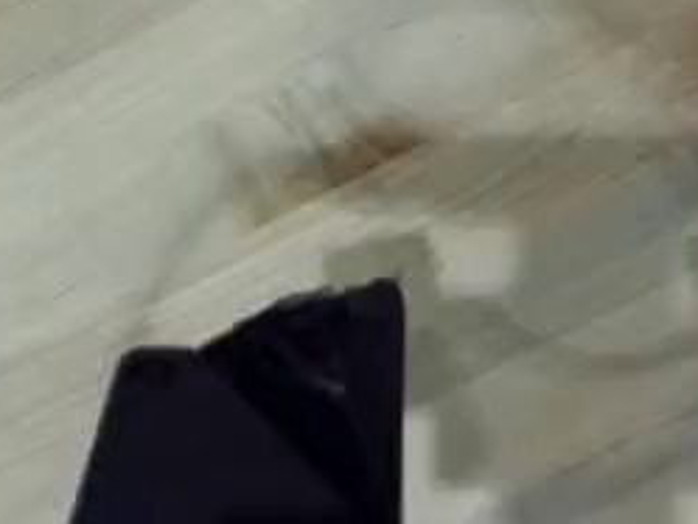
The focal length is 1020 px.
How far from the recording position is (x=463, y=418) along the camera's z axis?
1.312 ft

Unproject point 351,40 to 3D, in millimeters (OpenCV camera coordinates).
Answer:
(1, -88, 402)

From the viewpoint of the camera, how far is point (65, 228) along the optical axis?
16.32 inches

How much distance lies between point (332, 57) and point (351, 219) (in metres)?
0.065

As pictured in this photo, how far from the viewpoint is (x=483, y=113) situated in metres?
0.398

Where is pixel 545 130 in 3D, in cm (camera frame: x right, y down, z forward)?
(7.7, -5.2, 39.5)

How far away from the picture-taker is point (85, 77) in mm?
413

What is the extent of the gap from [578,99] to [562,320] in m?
0.087

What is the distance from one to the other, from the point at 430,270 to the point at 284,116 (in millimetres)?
84

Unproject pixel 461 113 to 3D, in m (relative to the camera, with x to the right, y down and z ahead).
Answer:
(0.044, -0.059, 0.398)

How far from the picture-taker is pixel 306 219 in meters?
0.405

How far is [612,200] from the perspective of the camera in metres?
0.393

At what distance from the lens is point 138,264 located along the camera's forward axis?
41.2cm

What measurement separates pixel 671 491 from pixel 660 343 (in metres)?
0.058

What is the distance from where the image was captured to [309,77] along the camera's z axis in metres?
0.404

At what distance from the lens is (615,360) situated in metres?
0.394

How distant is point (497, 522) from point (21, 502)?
18.9 cm

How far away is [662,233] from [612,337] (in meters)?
0.045
